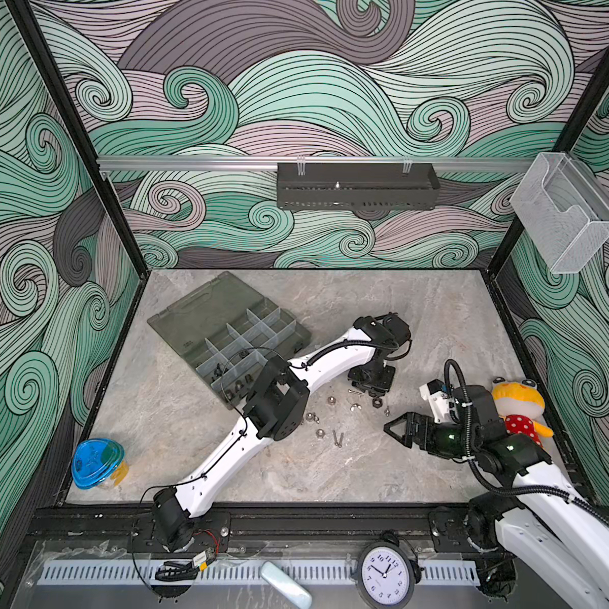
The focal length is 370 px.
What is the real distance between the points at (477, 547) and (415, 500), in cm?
13.3
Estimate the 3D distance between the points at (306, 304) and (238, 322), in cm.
21.8
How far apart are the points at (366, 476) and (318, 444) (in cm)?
12.6
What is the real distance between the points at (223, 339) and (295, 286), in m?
0.29
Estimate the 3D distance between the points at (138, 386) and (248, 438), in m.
0.47
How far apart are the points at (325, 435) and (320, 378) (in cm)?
30.5
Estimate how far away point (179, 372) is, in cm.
98.9
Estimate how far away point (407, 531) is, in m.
0.76
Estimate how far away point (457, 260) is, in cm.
126.1
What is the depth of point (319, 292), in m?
1.18
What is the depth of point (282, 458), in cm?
84.7
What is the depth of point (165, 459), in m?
0.85
